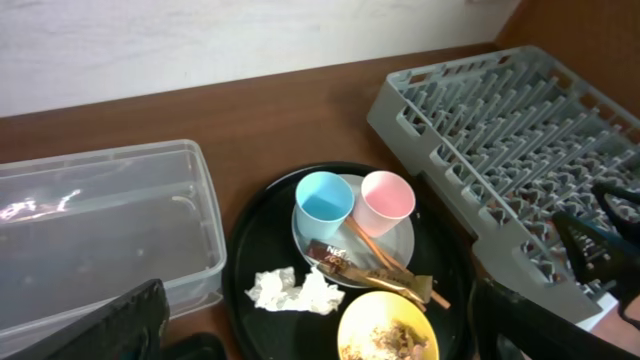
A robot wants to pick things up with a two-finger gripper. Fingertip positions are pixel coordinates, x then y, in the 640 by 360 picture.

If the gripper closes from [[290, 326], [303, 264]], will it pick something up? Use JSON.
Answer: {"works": true}

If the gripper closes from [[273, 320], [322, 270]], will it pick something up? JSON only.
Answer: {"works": true}

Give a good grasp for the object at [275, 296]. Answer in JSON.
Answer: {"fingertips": [[293, 322], [300, 273]]}

